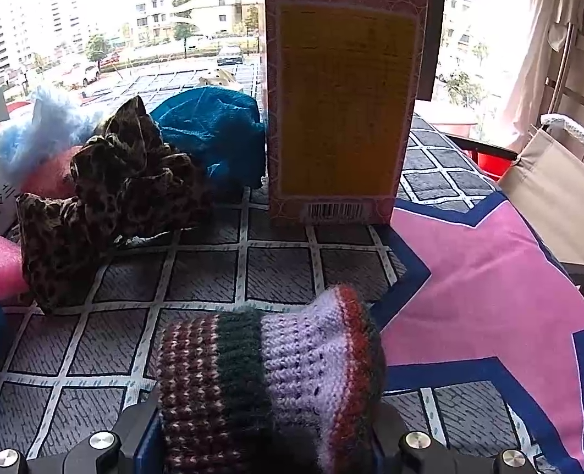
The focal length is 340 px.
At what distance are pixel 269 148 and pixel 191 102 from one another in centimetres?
6.8

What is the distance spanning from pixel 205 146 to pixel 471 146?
745 millimetres

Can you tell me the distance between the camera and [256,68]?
601 mm

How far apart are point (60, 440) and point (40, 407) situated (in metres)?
0.020

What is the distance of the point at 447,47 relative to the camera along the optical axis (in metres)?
0.996

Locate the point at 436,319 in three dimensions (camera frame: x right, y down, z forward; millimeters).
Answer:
(69, 37, 147)

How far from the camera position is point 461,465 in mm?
64

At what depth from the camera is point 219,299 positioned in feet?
0.495

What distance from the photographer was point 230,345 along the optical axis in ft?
0.283

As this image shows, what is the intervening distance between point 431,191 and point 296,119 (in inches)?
4.91

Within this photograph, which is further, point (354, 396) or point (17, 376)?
point (17, 376)

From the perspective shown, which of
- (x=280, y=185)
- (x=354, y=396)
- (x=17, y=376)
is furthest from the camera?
(x=280, y=185)

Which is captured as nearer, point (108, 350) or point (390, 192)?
point (108, 350)

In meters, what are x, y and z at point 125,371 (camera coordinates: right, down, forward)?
(-0.067, 0.053, 0.117)

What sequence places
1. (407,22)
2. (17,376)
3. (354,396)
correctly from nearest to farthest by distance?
(354,396) < (17,376) < (407,22)

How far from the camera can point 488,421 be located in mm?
105

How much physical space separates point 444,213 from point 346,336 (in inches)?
6.52

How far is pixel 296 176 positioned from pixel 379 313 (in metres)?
0.082

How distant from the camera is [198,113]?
0.629ft

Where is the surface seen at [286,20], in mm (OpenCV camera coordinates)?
(0, -97, 129)

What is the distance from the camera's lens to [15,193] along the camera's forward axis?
19.9cm

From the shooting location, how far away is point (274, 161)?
0.174 meters

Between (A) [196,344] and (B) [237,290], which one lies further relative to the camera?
(B) [237,290]
